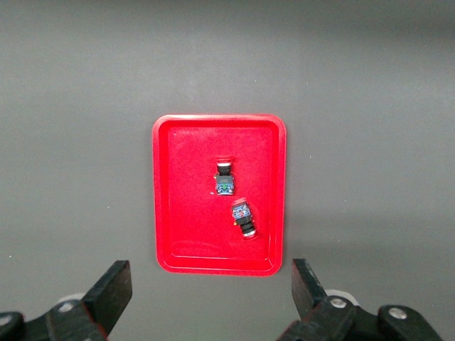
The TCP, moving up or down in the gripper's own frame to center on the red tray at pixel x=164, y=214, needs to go 62 millimeters down.
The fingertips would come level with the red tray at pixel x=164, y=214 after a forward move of 422 millimeters.
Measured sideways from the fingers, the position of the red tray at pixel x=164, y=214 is 130 millimeters to the left.
